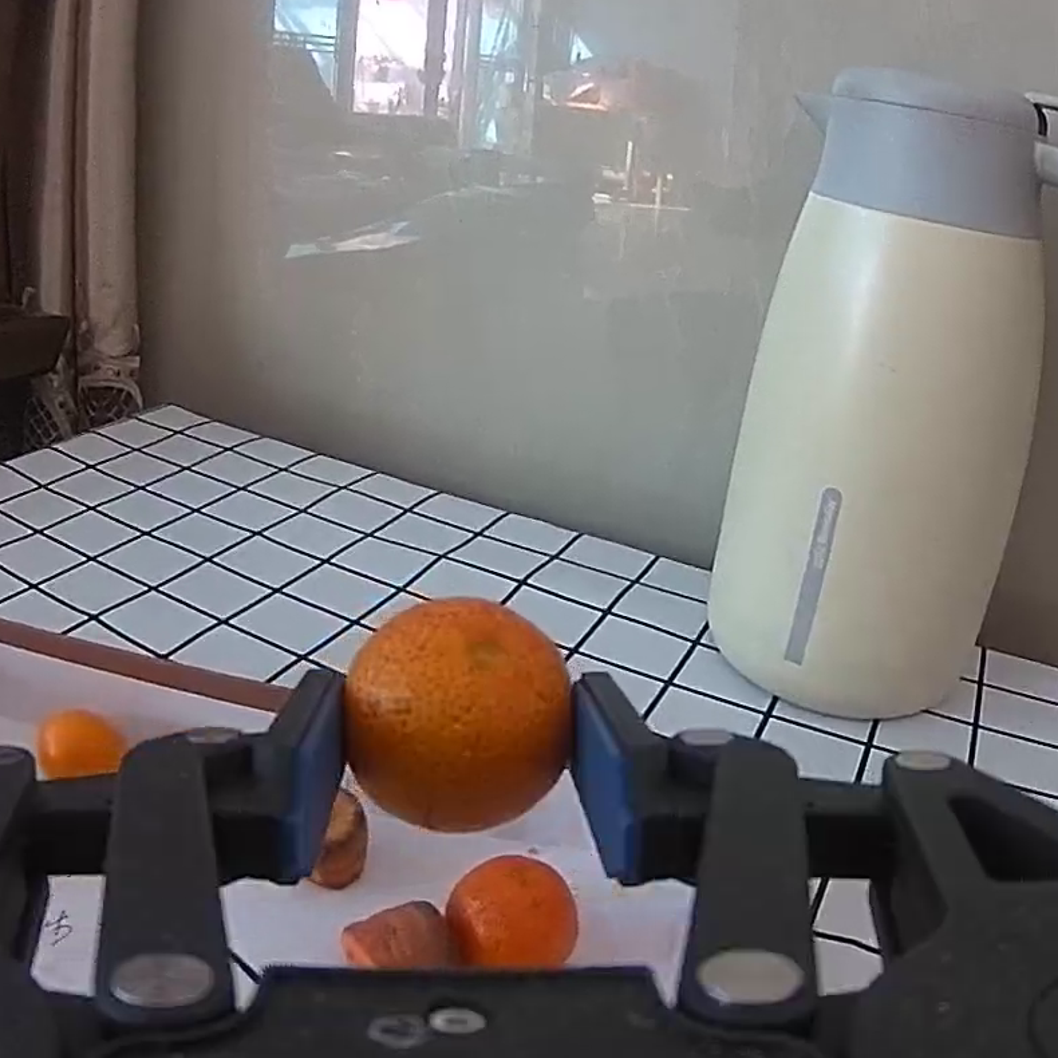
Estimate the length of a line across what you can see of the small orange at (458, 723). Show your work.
Real size ~ 3.3 cm
Edges: (458, 599), (458, 830)
Size in pixels = 830 - 599 = 231 px
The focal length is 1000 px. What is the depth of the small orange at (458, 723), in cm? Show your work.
Distance from the camera = focal length * real size / size in pixels = 1000 * 3.3 / 231 = 14.3 cm
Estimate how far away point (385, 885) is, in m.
0.30
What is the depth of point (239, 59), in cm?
65.9
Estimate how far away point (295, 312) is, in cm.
69.0
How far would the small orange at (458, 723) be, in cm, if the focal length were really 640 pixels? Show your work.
Distance from the camera = focal length * real size / size in pixels = 640 * 3.3 / 231 = 9.1 cm
